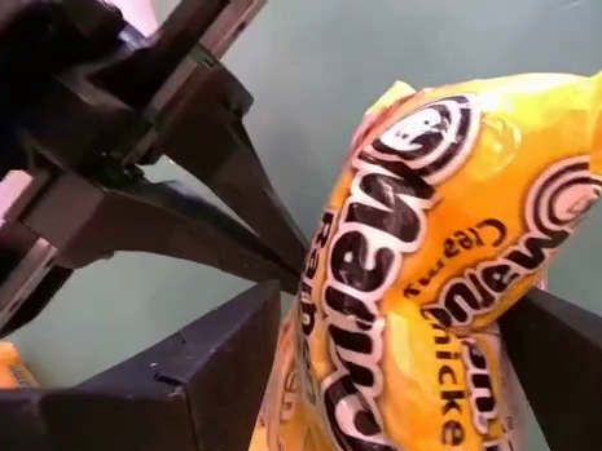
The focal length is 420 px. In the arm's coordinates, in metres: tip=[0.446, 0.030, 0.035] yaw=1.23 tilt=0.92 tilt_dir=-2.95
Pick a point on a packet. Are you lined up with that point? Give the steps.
Packet: pixel (453, 194)
Going straight down, the gripper lands at: (400, 304)
Gap right in the image ≈ 0.026 m
Gap up in the image ≈ 0.013 m
Image right, in the arm's axes = (cos(yaw), sin(yaw)) = (cos(1.23), sin(1.23)) = (0.334, 0.942)
Image up, in the arm's axes = (-sin(yaw), cos(yaw)) = (-0.942, 0.334)
Move = gap right × image right + gap up × image up = 0.026 × (0.334, 0.942) + 0.013 × (-0.942, 0.334) = (-0.004, 0.029) m
Target = tip + move = (0.446, 0.030) + (-0.004, 0.029) = (0.442, 0.059) m
Length of the move = √((-0.004)² + 0.029²) = 0.029 m
Lined up (within 0.02 m)? 0.029 ≥ 0.02, so no
